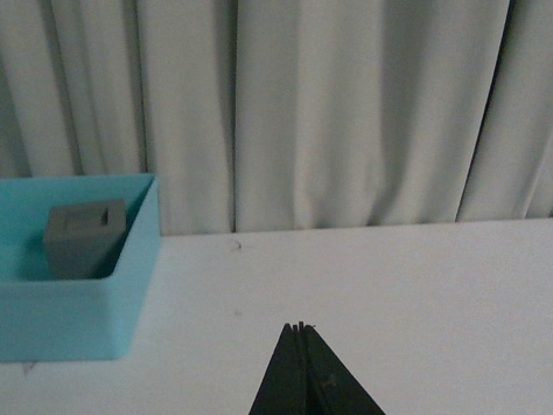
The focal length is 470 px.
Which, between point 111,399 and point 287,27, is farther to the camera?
point 287,27

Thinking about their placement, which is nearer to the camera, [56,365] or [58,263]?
[56,365]

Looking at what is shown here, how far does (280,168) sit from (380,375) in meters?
0.293

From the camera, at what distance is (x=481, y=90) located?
579 millimetres

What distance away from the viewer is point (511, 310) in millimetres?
528

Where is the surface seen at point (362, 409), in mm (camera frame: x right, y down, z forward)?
(13, 32, 72)

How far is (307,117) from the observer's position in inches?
23.28

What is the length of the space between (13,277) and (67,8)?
328 mm

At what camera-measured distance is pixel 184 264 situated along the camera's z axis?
1.962ft

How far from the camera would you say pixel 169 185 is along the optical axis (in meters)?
0.614

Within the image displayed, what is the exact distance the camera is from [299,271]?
0.589m

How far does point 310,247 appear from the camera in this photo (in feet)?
2.098

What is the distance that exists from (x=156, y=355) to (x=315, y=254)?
0.835ft

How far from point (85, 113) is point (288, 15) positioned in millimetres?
265

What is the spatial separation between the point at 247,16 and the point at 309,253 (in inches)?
11.80

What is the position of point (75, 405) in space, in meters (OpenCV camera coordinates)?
(-0.183, 0.179, 0.399)

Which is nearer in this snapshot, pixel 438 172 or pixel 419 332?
pixel 419 332

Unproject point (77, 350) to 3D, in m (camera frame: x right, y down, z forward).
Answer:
(-0.194, 0.139, 0.433)

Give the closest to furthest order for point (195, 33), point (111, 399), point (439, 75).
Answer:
point (111, 399) → point (195, 33) → point (439, 75)

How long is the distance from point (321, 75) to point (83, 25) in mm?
276

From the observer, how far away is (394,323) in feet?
1.668

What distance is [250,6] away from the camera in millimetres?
510

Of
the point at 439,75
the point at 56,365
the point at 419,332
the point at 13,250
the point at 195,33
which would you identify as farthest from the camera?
the point at 13,250
